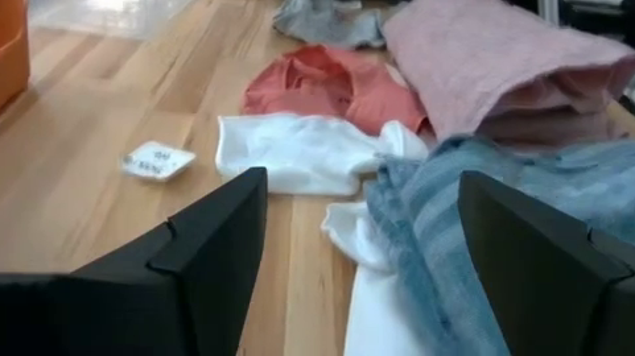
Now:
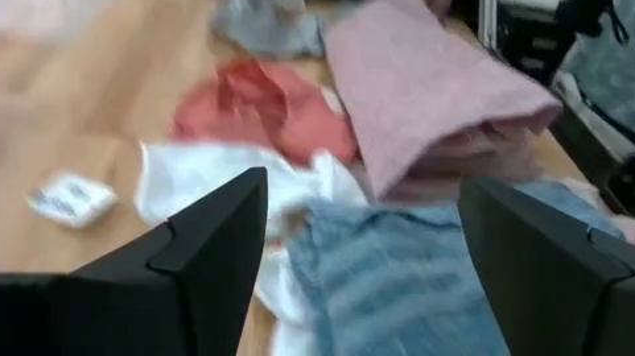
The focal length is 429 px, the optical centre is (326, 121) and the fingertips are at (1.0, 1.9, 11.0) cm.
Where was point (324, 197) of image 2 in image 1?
[396, 154]
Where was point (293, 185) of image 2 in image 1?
[362, 149]
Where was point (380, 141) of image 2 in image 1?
[450, 101]
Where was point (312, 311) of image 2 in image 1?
[394, 249]
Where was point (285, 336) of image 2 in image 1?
[366, 279]
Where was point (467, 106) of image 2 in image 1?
[541, 59]
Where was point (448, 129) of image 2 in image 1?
[521, 80]
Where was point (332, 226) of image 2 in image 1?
[408, 167]
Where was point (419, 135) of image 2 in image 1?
[490, 89]
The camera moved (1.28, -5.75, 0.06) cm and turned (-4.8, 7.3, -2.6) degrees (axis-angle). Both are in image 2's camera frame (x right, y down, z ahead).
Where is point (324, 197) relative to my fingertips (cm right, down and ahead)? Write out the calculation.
In image 1: (396, 154)
Lens distortion: small
Without the rotation = (396, 154) rotated by (4.8, -7.3, 2.6) degrees = (340, 120)
Disparity in y = 120 − 197 = -77 px
Pixels from centre = 120 − 121 = -1 px
Depth = (focal length × move down − pixels from centre × move ahead) ÷ disparity = (429 × (-5.75) − (-1) × 0.06) ÷ (-77) = (-2466.75 − (-0.06)) ÷ (-77) = -2466.69 ÷ (-77) = 32.0 cm
Right of the camera = (x − centre x) × depth ÷ focal length = (324 − 326) × 32.0 ÷ 429 = -0.1 cm
Down from the camera = (y − centre y) × depth ÷ focal length = (197 − 121) × 32.0 ÷ 429 = 5.7 cm
From the fingertips = (right, down, depth) − fingertips = (-0.1, 5.7, 32.0) − (1.0, 1.9, 11.0) = (-1.1, 3.8, 21.0) cm
Between the fingers? no
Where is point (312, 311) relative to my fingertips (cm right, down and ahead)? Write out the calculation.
In image 1: (394, 249)
Lens distortion: small
Without the rotation = (394, 249) rotated by (4.8, -7.3, 2.6) degrees = (333, 211)
Disparity in y = 211 − 311 = -100 px
Pixels from centre = 211 − 121 = 90 px
Depth = (focal length × move down − pixels from centre × move ahead) ÷ disparity = (429 × (-5.75) − 90 × 0.06) ÷ (-100) = (-2466.75 − 5.4) ÷ (-100) = -2472.15 ÷ (-100) = 24.7 cm
Right of the camera = (x − centre x) × depth ÷ focal length = (312 − 326) × 24.7 ÷ 429 = -0.8 cm
Down from the camera = (y − centre y) × depth ÷ focal length = (311 − 121) × 24.7 ÷ 429 = 10.9 cm
From the fingertips = (right, down, depth) − fingertips = (-0.8, 10.9, 24.7) − (1.0, 1.9, 11.0) = (-1.8, 9.0, 13.7) cm
Between the fingers? no
